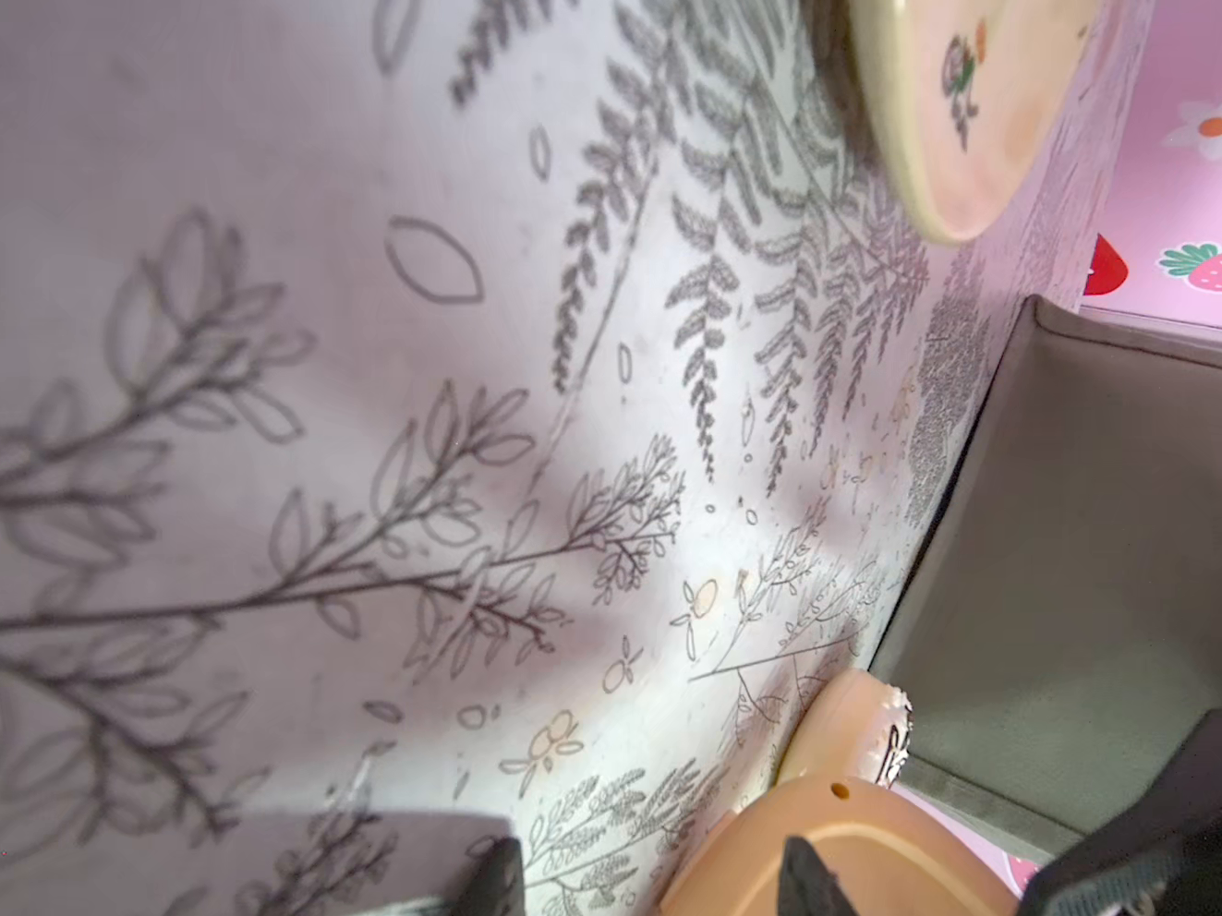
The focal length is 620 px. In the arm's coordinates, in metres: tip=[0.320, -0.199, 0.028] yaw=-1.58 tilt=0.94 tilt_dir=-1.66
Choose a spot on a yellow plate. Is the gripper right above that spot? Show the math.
Yellow plate: at (971, 8)
Where the gripper would land: (581, 801)
Error right in the picture ~ 0.087 m
Error up in the picture ~ 0.106 m
Picture right, in the arm's axes = (cos(yaw), sin(yaw)) = (cos(-1.58), sin(-1.58)) = (-0.009, -1.000)
Picture up, in the arm's axes = (-sin(yaw), cos(yaw)) = (1.000, -0.009)
Move = error right * picture right + error up * picture up = 0.087 * (-0.009, -1.000) + 0.106 * (1.000, -0.009) = (0.105, -0.088) m
Goal = tip + move = (0.320, -0.199) + (0.105, -0.088) = (0.425, -0.287) m
Length of the move = sqrt(0.105**2 + (-0.088)**2) = 0.137 m
Lined up (within 0.02 m)? 0.137 >= 0.02, so no
